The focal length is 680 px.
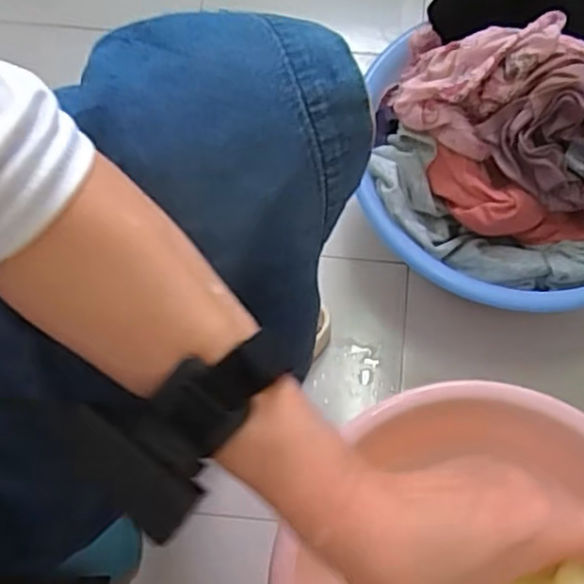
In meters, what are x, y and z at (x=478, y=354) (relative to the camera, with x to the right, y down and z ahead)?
(0.211, 0.071, 0.747)

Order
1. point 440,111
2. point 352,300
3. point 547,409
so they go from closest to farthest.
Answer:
1. point 547,409
2. point 440,111
3. point 352,300

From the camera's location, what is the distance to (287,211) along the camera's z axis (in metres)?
0.328

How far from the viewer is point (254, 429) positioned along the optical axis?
0.274m

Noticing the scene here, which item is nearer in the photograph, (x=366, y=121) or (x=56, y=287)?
(x=56, y=287)

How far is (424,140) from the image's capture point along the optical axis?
66.3cm

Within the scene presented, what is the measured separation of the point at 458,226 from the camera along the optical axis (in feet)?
2.286

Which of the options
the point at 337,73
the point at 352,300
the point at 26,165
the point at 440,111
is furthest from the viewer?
the point at 352,300

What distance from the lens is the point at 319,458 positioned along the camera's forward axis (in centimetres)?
27.4

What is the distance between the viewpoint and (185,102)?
1.032 feet

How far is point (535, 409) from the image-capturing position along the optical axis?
22.80 inches

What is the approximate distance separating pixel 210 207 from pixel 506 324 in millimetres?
522

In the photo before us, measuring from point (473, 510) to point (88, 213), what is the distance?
18.8 cm

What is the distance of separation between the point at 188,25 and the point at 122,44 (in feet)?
0.113

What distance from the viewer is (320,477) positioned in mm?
273

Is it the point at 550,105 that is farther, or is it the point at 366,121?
the point at 550,105

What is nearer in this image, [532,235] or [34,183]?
[34,183]

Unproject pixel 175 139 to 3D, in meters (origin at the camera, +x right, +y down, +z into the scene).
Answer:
(-0.051, -0.068, 0.315)

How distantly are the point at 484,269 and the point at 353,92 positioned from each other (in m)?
0.386

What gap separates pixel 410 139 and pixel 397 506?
47.0 cm

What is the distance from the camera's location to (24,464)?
0.392m

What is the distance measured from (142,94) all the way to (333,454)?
0.600 ft

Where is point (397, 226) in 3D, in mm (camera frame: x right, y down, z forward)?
(103, -63, 652)
